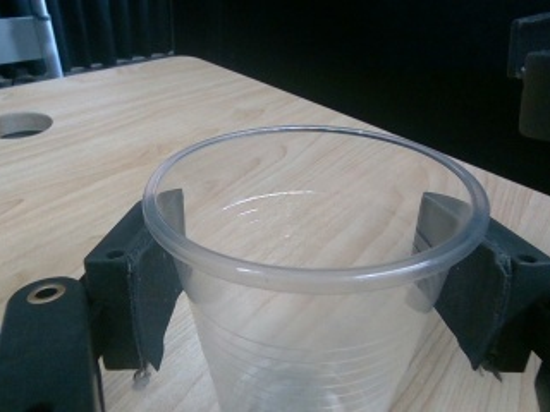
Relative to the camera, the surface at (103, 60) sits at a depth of 2093 millimetres.
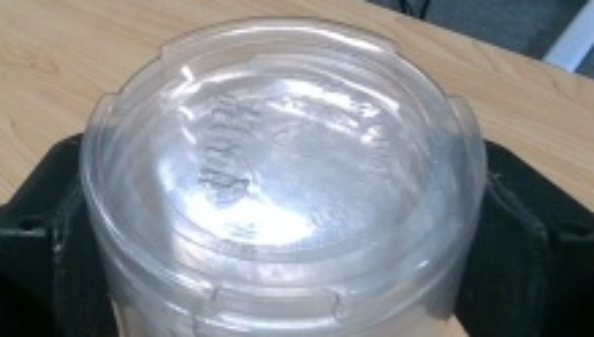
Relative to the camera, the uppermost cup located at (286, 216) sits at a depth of 75 millimetres.
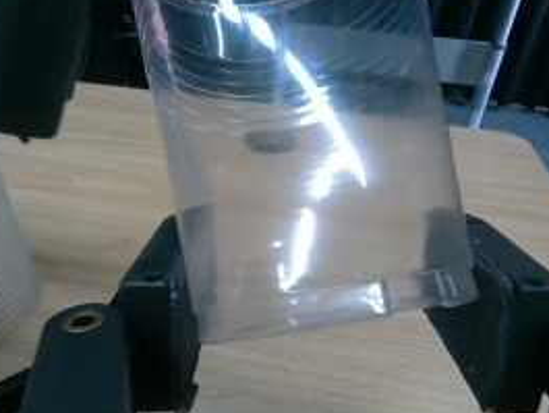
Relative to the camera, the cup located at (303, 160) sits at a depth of 74 millimetres.
